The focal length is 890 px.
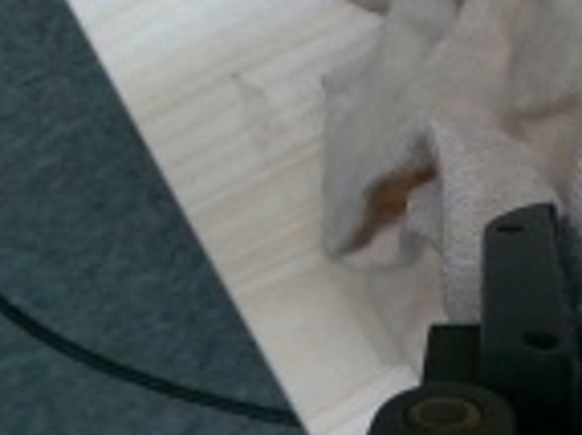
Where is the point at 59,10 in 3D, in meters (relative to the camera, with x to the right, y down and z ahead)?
(-0.211, -0.197, 0.923)

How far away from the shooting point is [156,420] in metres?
0.950

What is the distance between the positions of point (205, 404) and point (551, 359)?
0.884m

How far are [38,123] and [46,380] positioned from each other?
25.7cm

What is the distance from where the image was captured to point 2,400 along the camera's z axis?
0.983m

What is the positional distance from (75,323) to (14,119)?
207 mm

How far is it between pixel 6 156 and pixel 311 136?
757 mm

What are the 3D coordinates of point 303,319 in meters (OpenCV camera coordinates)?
(0.004, 0.028, 0.250)

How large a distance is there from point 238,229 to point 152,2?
64mm

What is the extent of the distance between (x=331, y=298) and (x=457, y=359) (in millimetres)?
161

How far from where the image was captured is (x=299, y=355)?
251mm

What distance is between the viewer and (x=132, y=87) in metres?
0.255

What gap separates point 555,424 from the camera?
0.077 meters

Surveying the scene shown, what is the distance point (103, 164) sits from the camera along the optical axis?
929 millimetres

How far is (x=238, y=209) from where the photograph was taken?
0.824 feet

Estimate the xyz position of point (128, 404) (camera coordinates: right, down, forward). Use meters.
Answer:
(-0.157, 0.190, 0.954)

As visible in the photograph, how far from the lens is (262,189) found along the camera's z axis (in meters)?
0.249

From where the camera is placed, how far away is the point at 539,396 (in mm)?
77
